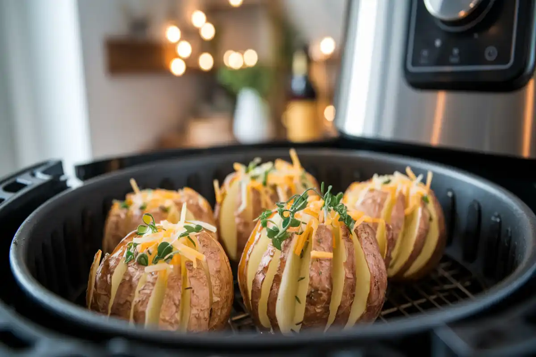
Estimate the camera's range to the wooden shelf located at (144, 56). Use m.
about 2.34 m

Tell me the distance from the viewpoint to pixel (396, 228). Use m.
about 0.89 m

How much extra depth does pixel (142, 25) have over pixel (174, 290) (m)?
about 1.64 m

